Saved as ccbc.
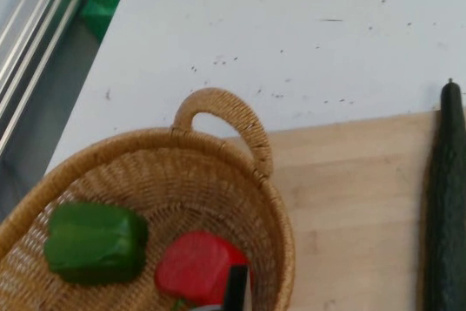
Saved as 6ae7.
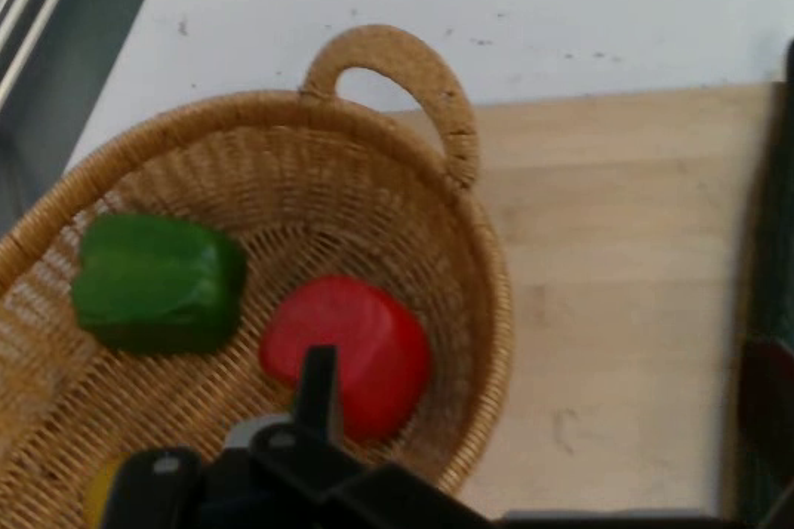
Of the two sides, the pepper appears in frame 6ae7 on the left.
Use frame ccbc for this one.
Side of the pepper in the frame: left.
